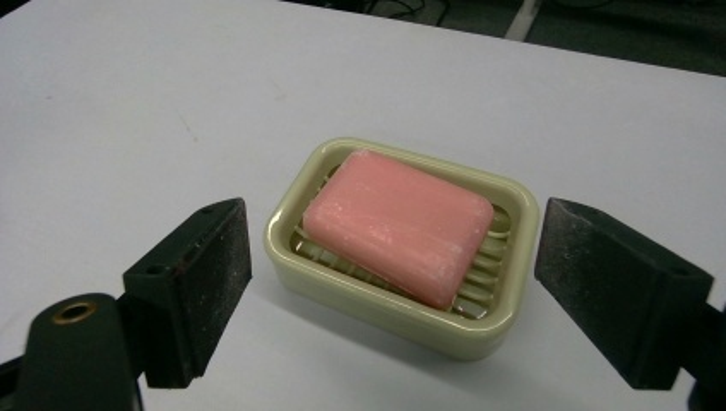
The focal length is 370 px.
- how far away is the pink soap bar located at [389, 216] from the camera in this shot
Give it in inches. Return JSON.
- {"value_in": 6.6}
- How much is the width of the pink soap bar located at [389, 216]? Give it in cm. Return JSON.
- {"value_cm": 7.4}
